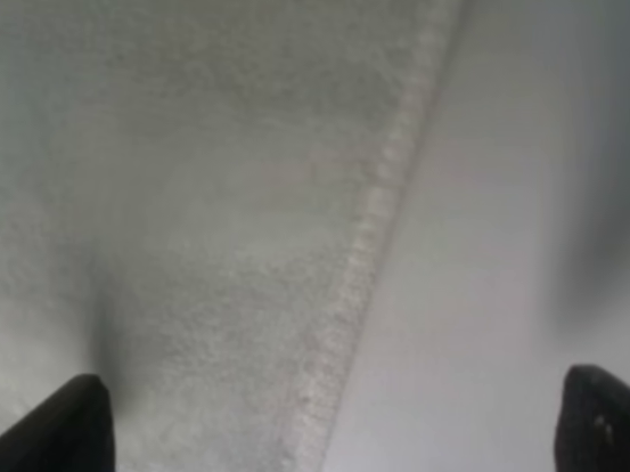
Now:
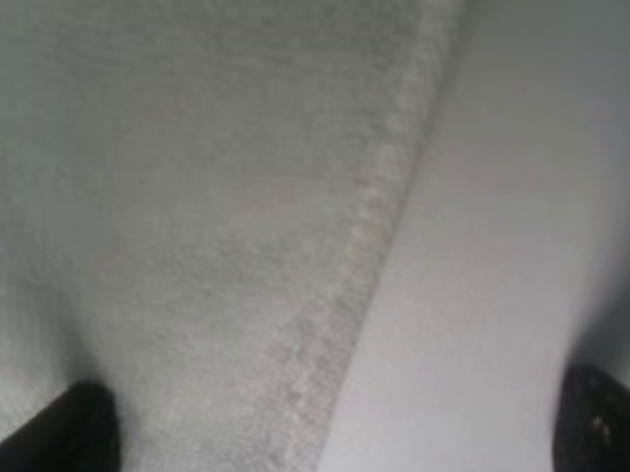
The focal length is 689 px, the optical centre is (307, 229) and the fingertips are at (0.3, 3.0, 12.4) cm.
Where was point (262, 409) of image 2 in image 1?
[274, 416]
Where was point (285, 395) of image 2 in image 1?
[294, 401]
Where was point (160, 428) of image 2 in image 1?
[182, 442]
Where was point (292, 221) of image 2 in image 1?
[297, 249]
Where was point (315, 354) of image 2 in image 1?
[320, 363]
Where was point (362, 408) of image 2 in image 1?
[364, 407]
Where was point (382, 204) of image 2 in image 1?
[373, 236]
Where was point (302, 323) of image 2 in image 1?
[307, 338]
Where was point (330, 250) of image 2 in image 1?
[330, 274]
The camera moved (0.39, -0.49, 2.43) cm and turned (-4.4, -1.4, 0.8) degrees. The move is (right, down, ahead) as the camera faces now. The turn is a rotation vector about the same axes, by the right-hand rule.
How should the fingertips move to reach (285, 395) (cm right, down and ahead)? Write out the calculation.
In image 1: (294, 401)
Lens distortion: small
Corrected for the turn = (294, 401) rotated by (4.4, 1.4, -0.8) degrees = (313, 346)
Parallax in y = 346 - 395 = -49 px
Pixels from centre = 346 - 229 = 117 px
Depth = (focal length × move down - pixels from centre × move ahead) / parallax = (689 × (-0.49) - 117 × 2.43) / (-49) = (-337.61 - 284.31) / (-49) = -621.92 / (-49) = 12.7 cm
Right of the camera = (x - centre x) × depth / focal length = (285 - 307) × 12.7 / 689 = -0.4 cm
Down from the camera = (y - centre y) × depth / focal length = (395 - 229) × 12.7 / 689 = 3.1 cm
Offset = (right, down, depth) - fingertips = (-0.4, 3.1, 12.7) - (0.3, 3.0, 12.4) = (-0.7, 0.1, 0.3) cm
Between the fingers? yes
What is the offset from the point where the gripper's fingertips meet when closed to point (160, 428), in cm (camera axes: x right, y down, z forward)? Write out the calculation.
In image 1: (182, 442)
Lens distortion: small
Corrected for the turn = (182, 442) rotated by (4.4, 1.4, -0.8) degrees = (204, 386)
Parallax in x = 204 - 160 = 44 px
Pixels from centre = 204 - 307 = -103 px
Depth = (focal length × move right - pixels from centre × move ahead) / parallax = (689 × 0.39 - (-103) × 2.43) / 44 = (268.71 - (-250.29)) / 44 = 519 / 44 = 11.8 cm
Right of the camera = (x - centre x) × depth / focal length = (160 - 307) × 11.8 / 689 = -2.5 cm
Down from the camera = (y - centre y) × depth / focal length = (428 - 229) × 11.8 / 689 = 3.4 cm
Offset = (right, down, depth) - fingertips = (-2.5, 3.4, 11.8) - (0.3, 3.0, 12.4) = (-2.8, 0.4, -0.6) cm
Between the fingers? maybe
